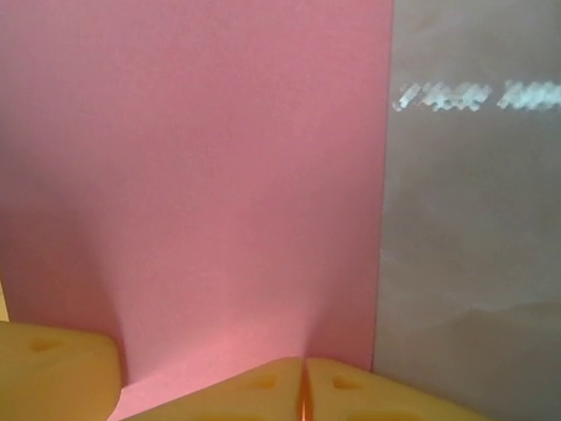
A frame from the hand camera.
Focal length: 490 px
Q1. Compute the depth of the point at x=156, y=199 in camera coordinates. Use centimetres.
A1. 9.0 centimetres

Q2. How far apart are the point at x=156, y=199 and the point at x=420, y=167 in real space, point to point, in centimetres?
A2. 4.7 centimetres

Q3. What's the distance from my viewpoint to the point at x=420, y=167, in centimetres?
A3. 7.0 centimetres

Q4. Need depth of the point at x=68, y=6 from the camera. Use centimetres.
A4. 8.2 centimetres

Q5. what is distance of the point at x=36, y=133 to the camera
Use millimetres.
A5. 91 millimetres

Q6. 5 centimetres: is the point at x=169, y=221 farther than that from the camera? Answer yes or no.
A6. Yes

